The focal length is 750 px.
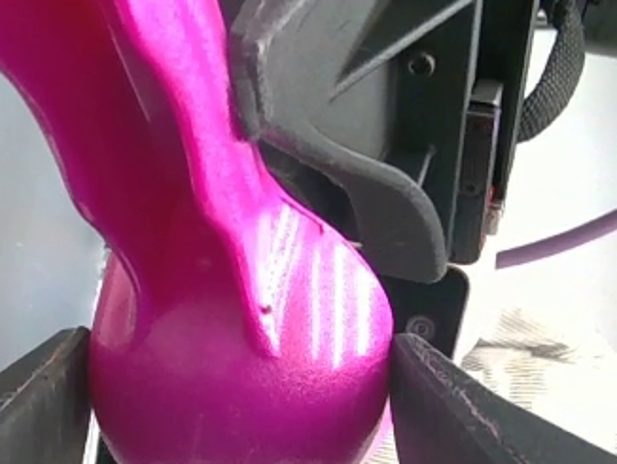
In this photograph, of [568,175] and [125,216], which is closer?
[125,216]

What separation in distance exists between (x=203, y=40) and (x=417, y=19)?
0.198 feet

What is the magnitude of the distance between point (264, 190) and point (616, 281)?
263.6 centimetres

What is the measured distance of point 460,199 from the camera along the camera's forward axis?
189mm

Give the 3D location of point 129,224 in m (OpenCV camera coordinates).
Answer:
(-0.027, -0.001, 0.110)

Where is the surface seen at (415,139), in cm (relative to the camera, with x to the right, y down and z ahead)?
(2.4, -2.1, 17.3)

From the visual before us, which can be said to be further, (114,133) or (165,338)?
(165,338)

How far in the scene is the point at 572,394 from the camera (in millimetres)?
1169

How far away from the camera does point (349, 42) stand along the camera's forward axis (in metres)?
0.133

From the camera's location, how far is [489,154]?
18.2 centimetres

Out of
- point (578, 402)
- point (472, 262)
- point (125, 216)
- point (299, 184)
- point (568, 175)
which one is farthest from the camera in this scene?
point (568, 175)

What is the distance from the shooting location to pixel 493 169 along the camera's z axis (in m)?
0.195

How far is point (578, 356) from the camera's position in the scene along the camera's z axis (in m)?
1.204

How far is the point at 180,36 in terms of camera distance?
0.092 metres

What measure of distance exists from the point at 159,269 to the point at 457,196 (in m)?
0.090

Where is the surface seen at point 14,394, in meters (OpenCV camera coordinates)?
(-0.041, 0.023, 0.101)

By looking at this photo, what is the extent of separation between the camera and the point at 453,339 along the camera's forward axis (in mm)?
211

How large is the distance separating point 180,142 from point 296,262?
3.3 cm

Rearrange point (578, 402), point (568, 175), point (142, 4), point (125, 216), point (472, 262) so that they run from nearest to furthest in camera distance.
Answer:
point (142, 4), point (125, 216), point (472, 262), point (578, 402), point (568, 175)

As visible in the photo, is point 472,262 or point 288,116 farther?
point 472,262

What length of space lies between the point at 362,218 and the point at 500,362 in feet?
3.587

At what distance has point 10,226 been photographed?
54.2cm

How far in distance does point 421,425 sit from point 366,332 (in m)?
0.020
